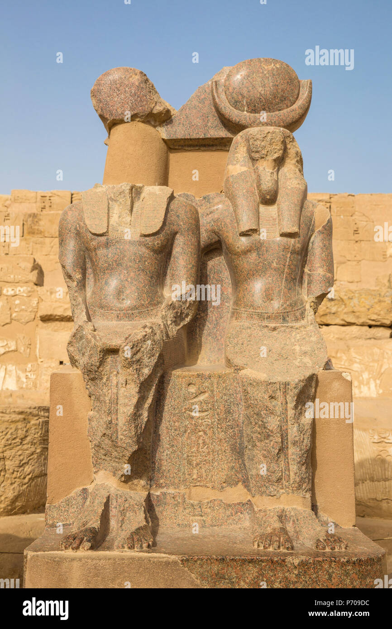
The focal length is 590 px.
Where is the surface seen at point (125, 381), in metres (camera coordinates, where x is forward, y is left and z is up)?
(3.11, 0.37, -0.35)

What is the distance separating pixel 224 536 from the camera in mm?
3168

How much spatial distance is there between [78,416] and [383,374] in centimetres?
489

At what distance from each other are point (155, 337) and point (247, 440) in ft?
2.51

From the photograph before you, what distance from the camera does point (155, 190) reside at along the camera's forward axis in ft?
11.4

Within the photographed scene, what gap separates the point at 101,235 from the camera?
340 centimetres

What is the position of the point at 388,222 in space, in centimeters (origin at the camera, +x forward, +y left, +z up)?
(1035, -337, 161)

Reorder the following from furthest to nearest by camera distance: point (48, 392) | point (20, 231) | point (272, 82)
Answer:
point (20, 231), point (48, 392), point (272, 82)

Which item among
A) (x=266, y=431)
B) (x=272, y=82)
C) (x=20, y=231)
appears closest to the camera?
(x=266, y=431)

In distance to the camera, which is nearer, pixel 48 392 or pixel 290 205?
pixel 290 205

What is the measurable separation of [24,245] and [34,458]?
5.56m

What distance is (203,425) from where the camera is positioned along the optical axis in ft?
11.1

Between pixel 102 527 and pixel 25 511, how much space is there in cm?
236

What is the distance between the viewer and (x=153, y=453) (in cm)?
340

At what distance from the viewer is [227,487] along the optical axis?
3.38 m

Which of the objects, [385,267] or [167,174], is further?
[385,267]

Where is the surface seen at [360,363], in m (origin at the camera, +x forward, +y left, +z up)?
(7.39, -2.06, -0.61)

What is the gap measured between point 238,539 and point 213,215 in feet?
6.13

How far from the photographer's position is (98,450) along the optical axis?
3.19 meters

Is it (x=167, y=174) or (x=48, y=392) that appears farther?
(x=48, y=392)

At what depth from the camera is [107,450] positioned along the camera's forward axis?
316cm

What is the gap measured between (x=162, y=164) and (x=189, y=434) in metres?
1.83

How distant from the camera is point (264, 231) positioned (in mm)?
3504
